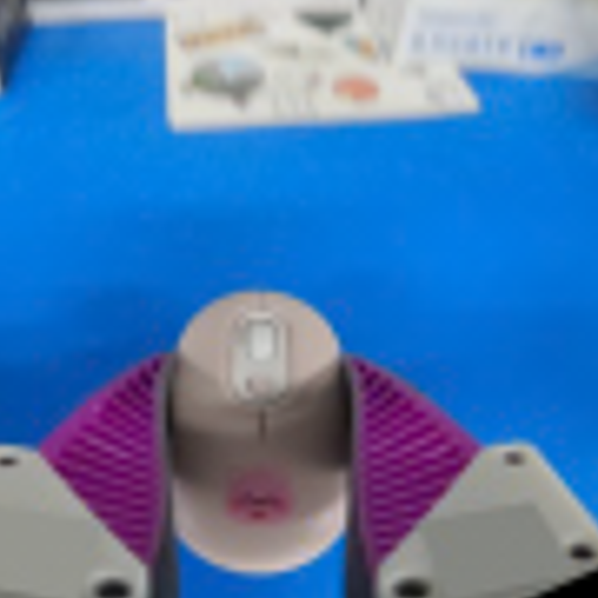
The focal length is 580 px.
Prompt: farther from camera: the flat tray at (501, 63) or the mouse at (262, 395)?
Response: the flat tray

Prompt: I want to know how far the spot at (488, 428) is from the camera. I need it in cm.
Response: 25.5 centimeters

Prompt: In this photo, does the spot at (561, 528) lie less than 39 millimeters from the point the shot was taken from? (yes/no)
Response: no

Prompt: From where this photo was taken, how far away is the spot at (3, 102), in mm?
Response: 337 millimeters

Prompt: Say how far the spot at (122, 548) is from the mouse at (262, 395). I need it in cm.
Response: 5.7 centimeters

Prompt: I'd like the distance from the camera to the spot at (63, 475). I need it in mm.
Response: 103 millimeters

